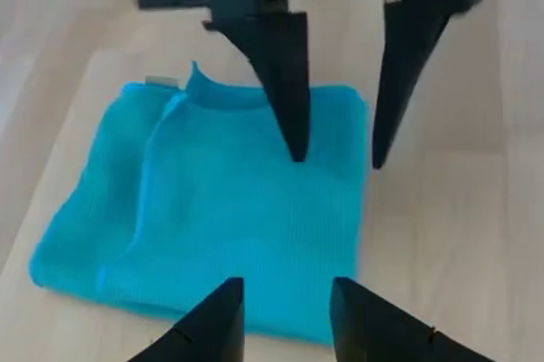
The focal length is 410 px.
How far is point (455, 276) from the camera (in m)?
0.20
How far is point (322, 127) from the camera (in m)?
0.24
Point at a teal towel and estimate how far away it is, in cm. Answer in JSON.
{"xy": [195, 209], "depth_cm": 23.6}
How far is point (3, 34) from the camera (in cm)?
33.9
